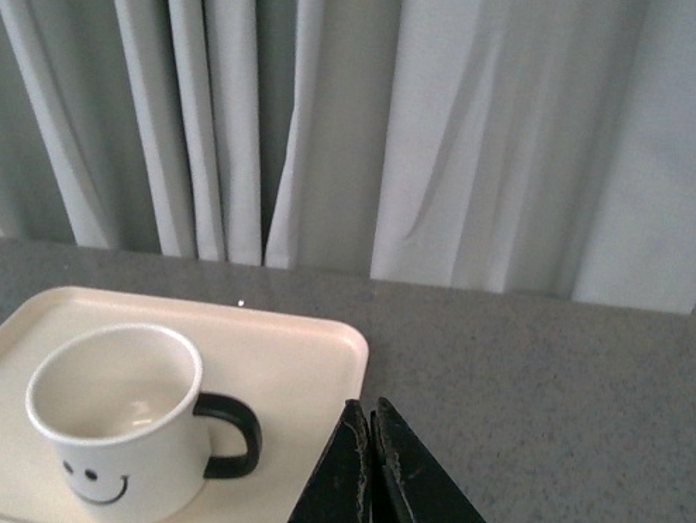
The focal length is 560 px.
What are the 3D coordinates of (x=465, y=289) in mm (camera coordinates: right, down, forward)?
(113, 27, 545)

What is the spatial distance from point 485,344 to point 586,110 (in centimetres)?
20.0

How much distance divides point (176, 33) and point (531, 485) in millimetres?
412

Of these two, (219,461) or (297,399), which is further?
(297,399)

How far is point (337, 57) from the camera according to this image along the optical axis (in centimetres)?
44.0

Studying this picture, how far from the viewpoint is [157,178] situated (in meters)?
0.519

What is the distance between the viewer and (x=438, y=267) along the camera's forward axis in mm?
530

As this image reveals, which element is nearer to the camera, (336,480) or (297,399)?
(336,480)

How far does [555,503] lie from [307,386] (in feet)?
0.612

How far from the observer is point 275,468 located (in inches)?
14.06

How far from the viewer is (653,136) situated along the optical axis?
1.387 ft

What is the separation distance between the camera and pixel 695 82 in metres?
0.395

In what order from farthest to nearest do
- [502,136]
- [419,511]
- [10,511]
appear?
[502,136] > [10,511] > [419,511]

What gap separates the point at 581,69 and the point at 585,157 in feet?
0.242

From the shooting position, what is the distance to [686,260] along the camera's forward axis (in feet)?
1.552

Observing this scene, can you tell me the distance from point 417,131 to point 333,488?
39.4cm

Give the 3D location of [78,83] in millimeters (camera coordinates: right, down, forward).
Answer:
(-243, -160, 500)

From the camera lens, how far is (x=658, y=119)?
0.415 m

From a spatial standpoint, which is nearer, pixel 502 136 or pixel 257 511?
pixel 257 511

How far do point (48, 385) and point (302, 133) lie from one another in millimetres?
273

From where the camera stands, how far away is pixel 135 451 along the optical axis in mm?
271

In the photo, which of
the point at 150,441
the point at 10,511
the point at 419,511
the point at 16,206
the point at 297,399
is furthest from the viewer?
the point at 16,206

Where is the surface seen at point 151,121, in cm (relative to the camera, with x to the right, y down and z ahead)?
(-16.9, -12.0, 48.0)
